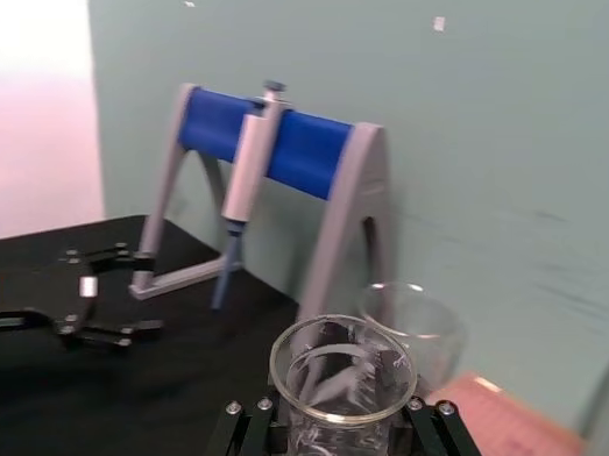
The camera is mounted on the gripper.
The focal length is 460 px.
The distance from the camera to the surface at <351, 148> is 375 millimeters.
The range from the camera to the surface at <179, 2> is 695 millimeters.
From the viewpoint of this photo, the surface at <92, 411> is 417 millimeters away.
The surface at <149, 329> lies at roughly 370 millimeters from the camera.
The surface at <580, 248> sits 355 millimeters from the camera.
